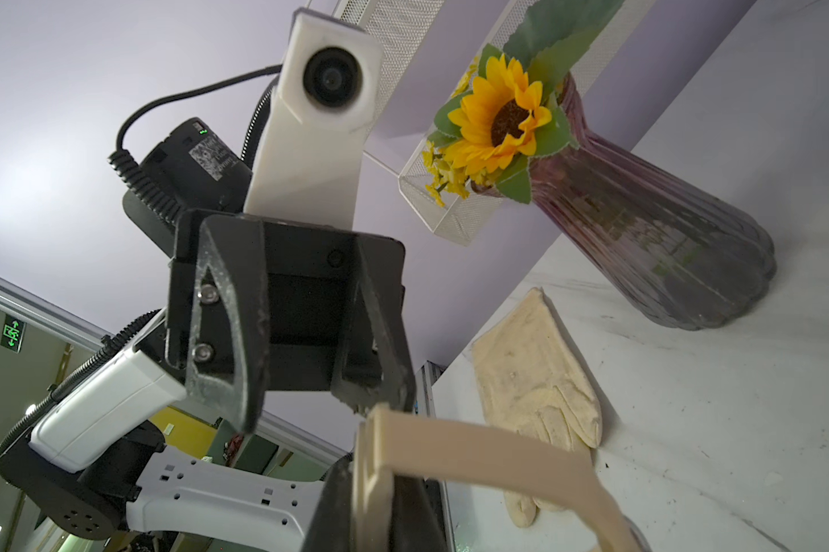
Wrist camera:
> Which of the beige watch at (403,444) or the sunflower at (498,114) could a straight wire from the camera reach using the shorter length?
the beige watch
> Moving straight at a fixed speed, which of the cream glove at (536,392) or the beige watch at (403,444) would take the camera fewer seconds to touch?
the beige watch
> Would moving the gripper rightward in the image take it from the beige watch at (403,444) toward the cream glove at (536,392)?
yes
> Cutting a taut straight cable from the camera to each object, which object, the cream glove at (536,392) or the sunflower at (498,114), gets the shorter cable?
the sunflower
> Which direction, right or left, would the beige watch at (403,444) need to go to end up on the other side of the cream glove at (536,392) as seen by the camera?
right
